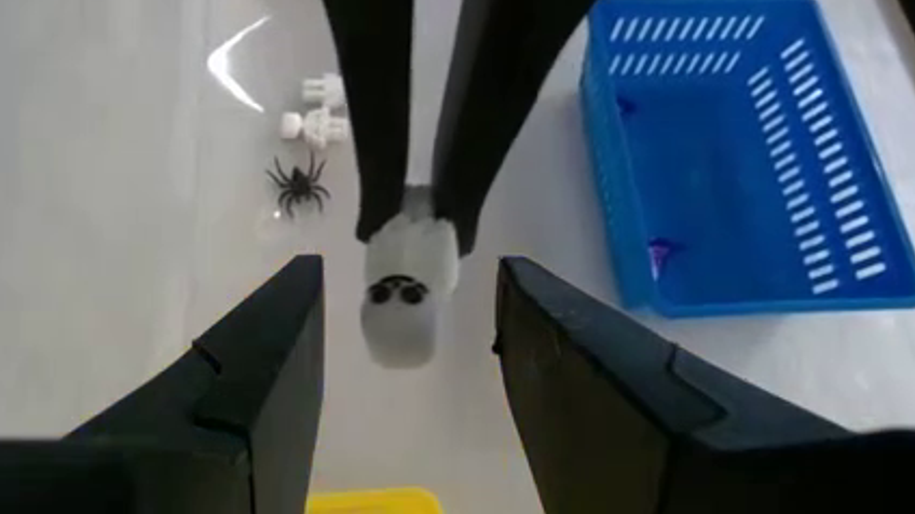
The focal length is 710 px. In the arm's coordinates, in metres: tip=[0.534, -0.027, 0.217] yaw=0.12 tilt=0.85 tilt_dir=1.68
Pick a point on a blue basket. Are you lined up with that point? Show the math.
Blue basket: pixel (756, 163)
Spot straight below the gripper: (429, 297)
Offset right in the picture: about 0.191 m
Offset up in the picture: about 0.140 m
Picture right, in the arm's axes = (cos(yaw), sin(yaw)) = (cos(0.12), sin(0.12)) = (0.993, 0.120)
Picture up, in the arm's axes = (-sin(yaw), cos(yaw)) = (-0.120, 0.993)
Move = offset right * picture right + offset up * picture up = 0.191 * (0.993, 0.120) + 0.140 * (-0.120, 0.993) = (0.173, 0.162) m
Goal = tip + move = (0.534, -0.027) + (0.173, 0.162) = (0.707, 0.135) m
Length of the move = sqrt(0.173^2 + 0.162^2) = 0.237 m
Lined up (within 0.02 m)? 0.237 >= 0.02, so no
